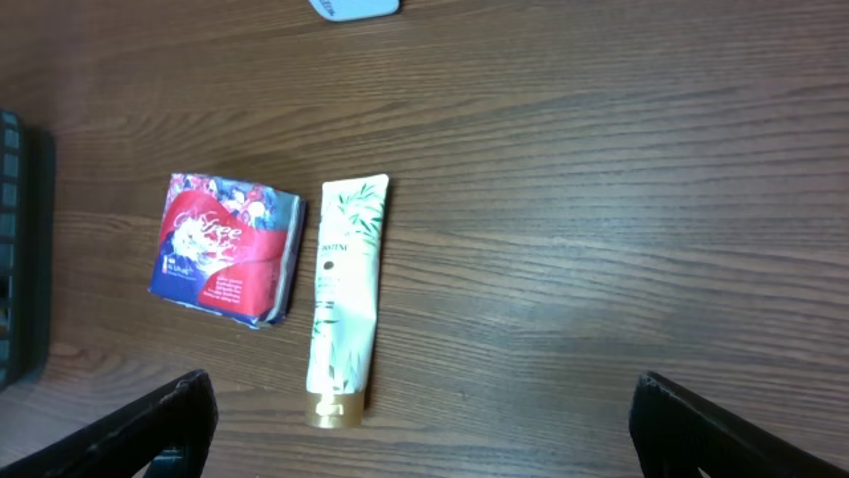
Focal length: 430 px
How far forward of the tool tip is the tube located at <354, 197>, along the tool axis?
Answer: 290 mm
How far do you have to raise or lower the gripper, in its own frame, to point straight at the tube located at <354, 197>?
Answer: Down by 55 mm
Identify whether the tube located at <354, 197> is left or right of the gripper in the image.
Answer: Left
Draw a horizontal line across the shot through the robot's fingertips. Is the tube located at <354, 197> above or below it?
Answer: Above
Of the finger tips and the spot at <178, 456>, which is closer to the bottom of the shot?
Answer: The spot at <178, 456>
